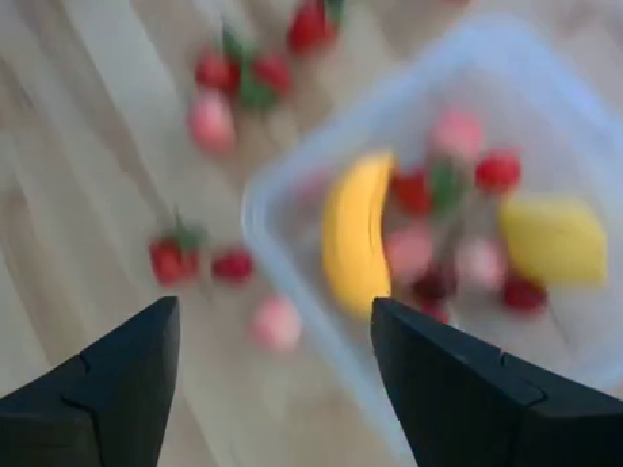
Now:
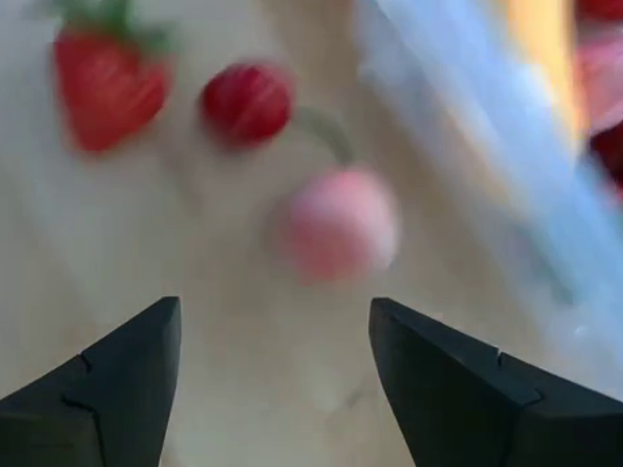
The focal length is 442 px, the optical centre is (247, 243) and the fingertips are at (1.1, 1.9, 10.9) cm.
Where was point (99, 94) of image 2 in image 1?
[167, 269]
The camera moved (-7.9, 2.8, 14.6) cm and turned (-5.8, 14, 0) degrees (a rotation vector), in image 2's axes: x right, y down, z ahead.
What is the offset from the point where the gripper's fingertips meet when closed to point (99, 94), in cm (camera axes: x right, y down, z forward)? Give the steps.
Same point in image 1: (167, 269)
Lens distortion: small
Corrected for the turn = (167, 269) rotated by (5.8, -14, 0) degrees = (48, 224)
Disparity in y = 224 - 94 = 130 px
Pixels from centre = 224 - 243 = -19 px
Depth = (focal length × move down - pixels from centre × move ahead) / disparity = (442 × 2.8 - (-19) × 14.6) / 130 = (1237.6 - (-277.4)) / 130 = 1515 / 130 = 11.7 cm
Right of the camera = (x - centre x) × depth / focal length = (99 - 247) × 11.7 / 442 = -3.9 cm
Down from the camera = (y - centre y) × depth / focal length = (94 - 243) × 11.7 / 442 = -3.9 cm
From the fingertips = (right, down, depth) - fingertips = (-3.9, -3.9, 11.7) - (1.1, 1.9, 10.9) = (-5.0, -5.8, 0.8) cm
Is that point where the fingertips would close? no
